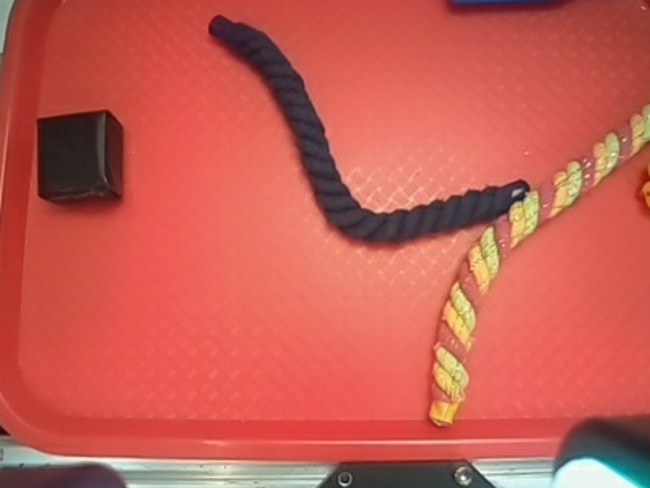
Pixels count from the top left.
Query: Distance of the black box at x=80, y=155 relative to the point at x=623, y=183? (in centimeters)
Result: 30.0 centimeters.
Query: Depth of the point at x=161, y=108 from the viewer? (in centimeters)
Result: 31.3 centimeters.
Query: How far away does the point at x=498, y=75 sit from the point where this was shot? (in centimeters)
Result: 30.9 centimeters.
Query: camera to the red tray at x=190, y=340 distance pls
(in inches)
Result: 11.4 inches.
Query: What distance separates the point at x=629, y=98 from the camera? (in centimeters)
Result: 30.5 centimeters.
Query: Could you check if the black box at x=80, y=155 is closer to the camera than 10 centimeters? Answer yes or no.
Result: No.
